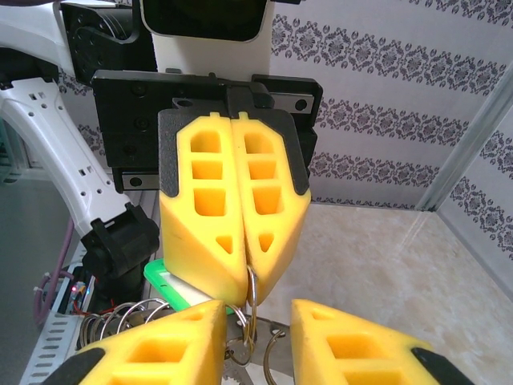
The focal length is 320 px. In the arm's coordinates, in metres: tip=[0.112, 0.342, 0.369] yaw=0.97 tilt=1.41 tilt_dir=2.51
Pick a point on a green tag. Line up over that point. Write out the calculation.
Green tag: at (170, 284)
Spot straight below the gripper: (258, 315)
Offset right in the picture: about -0.029 m
Offset up in the picture: about 0.017 m
Picture right, in the arm's axes = (cos(yaw), sin(yaw)) = (cos(0.97), sin(0.97)) = (0.565, 0.825)
Picture up, in the arm's axes = (-sin(yaw), cos(yaw)) = (-0.825, 0.565)
Move = offset right * picture right + offset up * picture up = -0.029 * (0.565, 0.825) + 0.017 * (-0.825, 0.565) = (-0.030, -0.014) m
Target = tip + move = (0.112, 0.342) + (-0.030, -0.014) = (0.082, 0.328) m
Length of the move = sqrt((-0.030)^2 + (-0.014)^2) = 0.033 m
Lined up before the move (within 0.02 m)? 0.033 >= 0.02, so no
